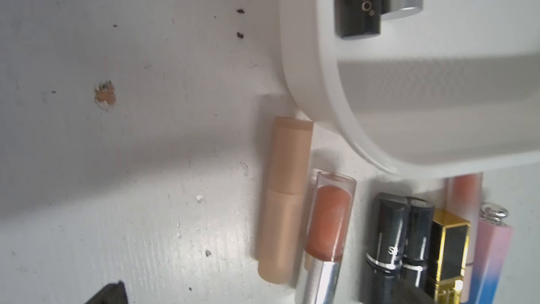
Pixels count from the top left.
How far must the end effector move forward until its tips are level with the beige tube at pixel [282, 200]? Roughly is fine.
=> 0.06 meters
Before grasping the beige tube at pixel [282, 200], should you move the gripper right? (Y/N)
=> Y
